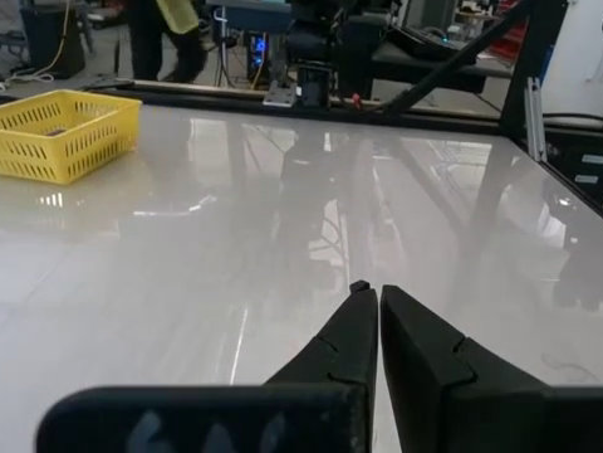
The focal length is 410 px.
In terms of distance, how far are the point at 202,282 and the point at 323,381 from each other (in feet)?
1.094

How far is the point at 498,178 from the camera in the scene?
0.576m

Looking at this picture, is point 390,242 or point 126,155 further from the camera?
point 126,155

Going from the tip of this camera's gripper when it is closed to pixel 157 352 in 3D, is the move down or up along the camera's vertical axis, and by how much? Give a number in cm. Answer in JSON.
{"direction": "down", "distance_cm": 7.3}

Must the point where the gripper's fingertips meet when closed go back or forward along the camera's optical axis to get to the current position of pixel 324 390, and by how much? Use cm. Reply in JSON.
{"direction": "back", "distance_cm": 7.2}

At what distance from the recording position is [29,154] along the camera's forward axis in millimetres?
485

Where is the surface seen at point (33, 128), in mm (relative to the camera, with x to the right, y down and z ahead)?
(-347, -127, 564)

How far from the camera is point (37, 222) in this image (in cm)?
44.1

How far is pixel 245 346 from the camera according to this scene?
317mm

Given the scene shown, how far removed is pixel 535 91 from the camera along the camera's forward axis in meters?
0.648

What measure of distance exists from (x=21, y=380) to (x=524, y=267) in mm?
445

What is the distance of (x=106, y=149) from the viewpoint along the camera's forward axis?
0.549m

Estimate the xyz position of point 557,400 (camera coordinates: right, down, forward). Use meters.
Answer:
(0.022, 0.015, 0.032)

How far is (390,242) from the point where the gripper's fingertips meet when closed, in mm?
340

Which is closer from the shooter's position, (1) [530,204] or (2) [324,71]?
(1) [530,204]

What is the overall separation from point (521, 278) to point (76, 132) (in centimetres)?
51.8

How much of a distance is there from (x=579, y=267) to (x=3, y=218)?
2.002 feet

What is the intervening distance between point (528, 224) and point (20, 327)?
1.711ft

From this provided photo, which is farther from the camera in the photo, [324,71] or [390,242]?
[324,71]

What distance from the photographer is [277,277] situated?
386 mm

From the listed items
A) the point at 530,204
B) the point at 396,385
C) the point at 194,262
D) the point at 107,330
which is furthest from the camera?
the point at 530,204

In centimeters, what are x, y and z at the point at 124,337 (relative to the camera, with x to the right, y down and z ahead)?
(-13.2, 8.4, 32.1)

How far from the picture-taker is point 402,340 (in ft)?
0.254

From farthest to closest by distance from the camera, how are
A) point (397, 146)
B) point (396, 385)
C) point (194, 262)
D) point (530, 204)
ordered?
point (397, 146), point (530, 204), point (194, 262), point (396, 385)

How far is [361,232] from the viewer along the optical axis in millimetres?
452

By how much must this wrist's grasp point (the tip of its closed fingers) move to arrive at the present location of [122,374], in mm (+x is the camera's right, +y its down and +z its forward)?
(-144, 82, 185)

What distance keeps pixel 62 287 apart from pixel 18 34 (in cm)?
403.0
